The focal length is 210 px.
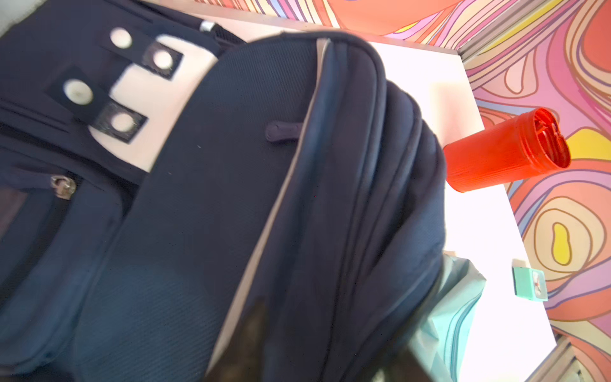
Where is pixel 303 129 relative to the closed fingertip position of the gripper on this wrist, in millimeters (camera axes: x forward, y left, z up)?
(24, 2, 81)

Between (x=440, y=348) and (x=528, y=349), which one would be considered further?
(x=528, y=349)

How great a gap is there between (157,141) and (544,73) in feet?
2.550

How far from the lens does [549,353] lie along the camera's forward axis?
0.473 m

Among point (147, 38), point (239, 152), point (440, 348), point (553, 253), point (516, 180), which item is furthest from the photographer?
point (553, 253)

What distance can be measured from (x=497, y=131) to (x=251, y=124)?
1.442ft

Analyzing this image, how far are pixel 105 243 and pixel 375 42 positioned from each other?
0.557 meters

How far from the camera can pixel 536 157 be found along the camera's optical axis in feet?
1.079

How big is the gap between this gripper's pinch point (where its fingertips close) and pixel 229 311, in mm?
41

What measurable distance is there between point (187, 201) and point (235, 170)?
35 millimetres

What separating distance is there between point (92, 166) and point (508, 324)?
2.304ft

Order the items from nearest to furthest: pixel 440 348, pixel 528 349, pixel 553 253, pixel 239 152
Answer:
1. pixel 239 152
2. pixel 440 348
3. pixel 528 349
4. pixel 553 253

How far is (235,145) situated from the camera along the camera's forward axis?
0.139 meters

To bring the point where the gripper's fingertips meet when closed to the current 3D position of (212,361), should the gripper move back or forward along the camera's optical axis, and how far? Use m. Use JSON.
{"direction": "back", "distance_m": 0.032}

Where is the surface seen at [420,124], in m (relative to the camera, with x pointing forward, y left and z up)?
(0.101, -0.054, 0.028)

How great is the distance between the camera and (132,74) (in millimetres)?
153

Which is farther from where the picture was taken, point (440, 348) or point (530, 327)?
point (530, 327)

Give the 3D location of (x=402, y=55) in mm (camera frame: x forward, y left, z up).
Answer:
(490, -221, 285)

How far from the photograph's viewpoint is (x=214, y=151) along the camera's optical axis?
141 millimetres

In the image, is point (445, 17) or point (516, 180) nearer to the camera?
point (516, 180)

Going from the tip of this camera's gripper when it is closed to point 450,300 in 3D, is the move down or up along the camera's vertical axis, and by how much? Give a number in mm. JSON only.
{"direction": "down", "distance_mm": 121}

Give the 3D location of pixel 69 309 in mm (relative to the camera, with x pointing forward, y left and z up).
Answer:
(128, 143, -69)

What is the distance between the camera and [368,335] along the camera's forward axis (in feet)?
0.233

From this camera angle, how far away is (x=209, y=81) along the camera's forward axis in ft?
0.517

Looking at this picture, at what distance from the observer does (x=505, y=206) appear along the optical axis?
521mm

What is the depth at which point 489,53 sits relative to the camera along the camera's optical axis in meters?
0.581

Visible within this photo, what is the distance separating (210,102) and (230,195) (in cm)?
6.9
